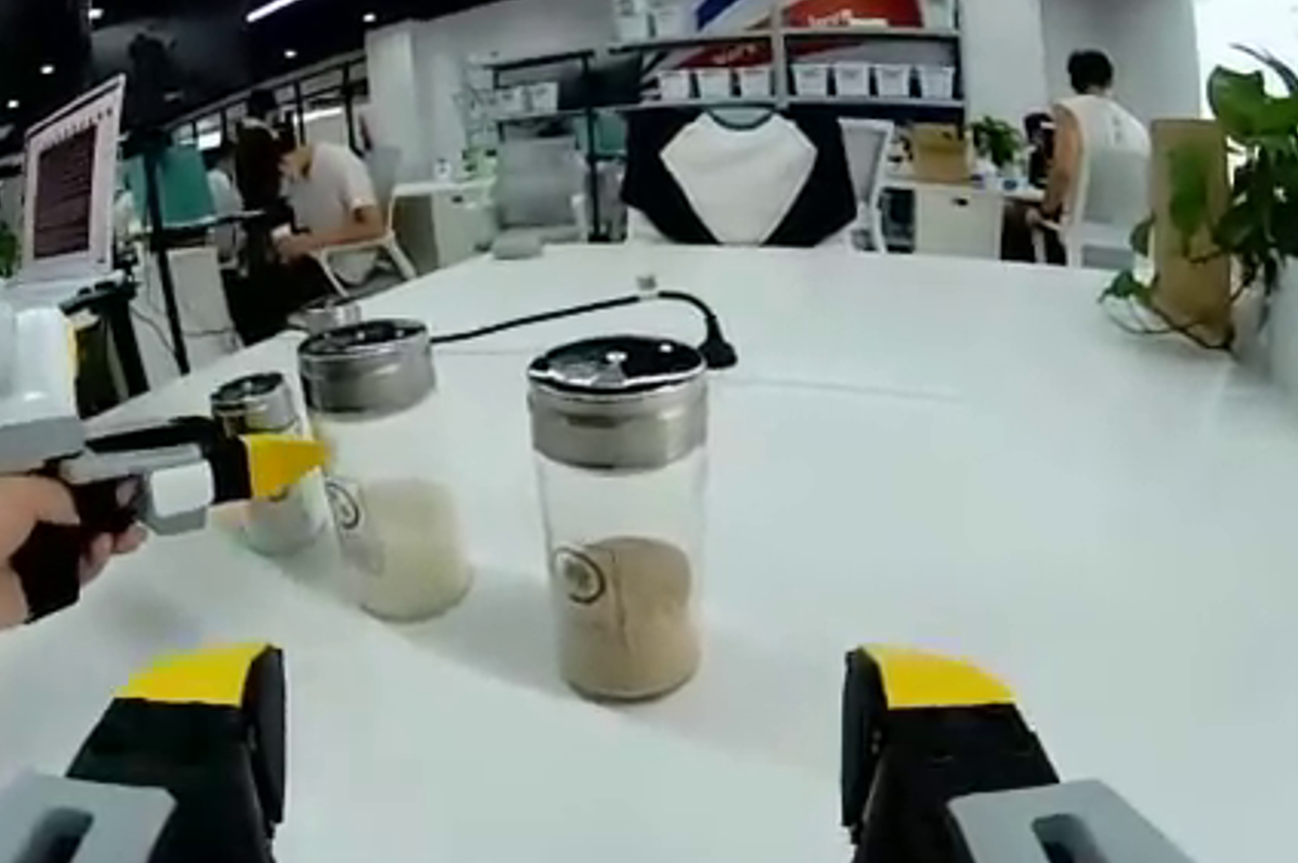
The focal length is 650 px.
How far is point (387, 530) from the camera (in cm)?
24.4
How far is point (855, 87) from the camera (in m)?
4.003
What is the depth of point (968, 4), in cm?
347.8
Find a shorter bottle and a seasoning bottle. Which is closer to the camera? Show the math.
Shorter bottle: pixel (252, 405), depth ≈ 28.2 cm
Seasoning bottle: pixel (613, 399), depth ≈ 17.2 cm
Depths: 17.2 < 28.2
Answer: seasoning bottle
